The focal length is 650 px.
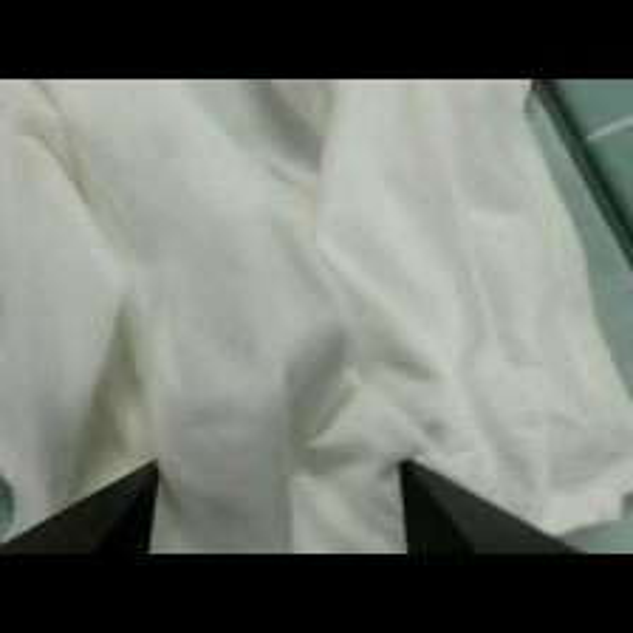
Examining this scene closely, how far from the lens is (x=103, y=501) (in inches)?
6.26

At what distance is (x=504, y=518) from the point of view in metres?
0.15

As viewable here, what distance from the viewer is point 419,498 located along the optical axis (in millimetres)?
176

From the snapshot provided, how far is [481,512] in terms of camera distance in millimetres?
153

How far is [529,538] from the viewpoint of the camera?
13.9 cm

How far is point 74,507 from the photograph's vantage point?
155 millimetres

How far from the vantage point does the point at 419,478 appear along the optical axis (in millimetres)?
178
